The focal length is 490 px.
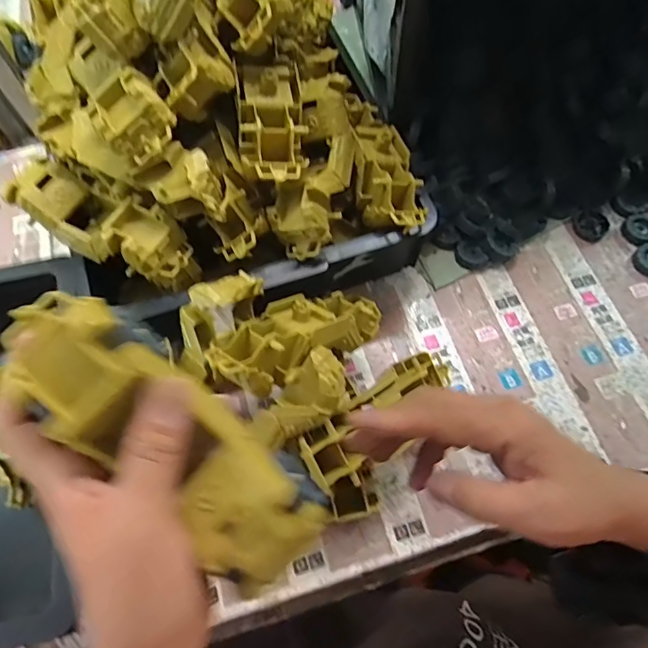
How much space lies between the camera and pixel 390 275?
564 mm

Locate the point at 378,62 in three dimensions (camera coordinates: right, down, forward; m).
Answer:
(0.069, -0.329, 0.619)

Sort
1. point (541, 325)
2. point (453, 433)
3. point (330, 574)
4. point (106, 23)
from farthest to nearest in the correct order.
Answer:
1. point (541, 325)
2. point (330, 574)
3. point (106, 23)
4. point (453, 433)

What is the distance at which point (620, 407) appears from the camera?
0.493 meters

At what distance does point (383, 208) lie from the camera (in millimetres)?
459

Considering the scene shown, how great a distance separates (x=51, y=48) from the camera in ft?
1.512

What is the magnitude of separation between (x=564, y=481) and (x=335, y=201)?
0.350 metres

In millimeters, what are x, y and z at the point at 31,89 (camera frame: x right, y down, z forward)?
(-293, -235, 493)

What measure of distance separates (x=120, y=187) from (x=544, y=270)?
17.67 inches

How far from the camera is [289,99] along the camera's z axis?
1.433 ft

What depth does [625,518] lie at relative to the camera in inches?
10.74

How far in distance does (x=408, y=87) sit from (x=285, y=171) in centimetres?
21.8

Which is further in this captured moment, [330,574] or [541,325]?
[541,325]

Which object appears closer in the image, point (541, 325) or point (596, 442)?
point (596, 442)

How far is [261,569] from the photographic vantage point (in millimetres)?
225

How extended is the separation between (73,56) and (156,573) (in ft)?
1.448

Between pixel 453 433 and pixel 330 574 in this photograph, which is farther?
pixel 330 574

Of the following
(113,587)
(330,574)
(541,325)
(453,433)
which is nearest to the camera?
(113,587)

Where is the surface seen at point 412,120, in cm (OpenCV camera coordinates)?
(10.1, -23.2, 56.2)

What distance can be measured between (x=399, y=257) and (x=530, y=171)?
18.5 cm

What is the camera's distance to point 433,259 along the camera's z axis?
0.568 meters

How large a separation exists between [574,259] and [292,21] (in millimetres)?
396

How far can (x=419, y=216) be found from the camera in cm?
46.4
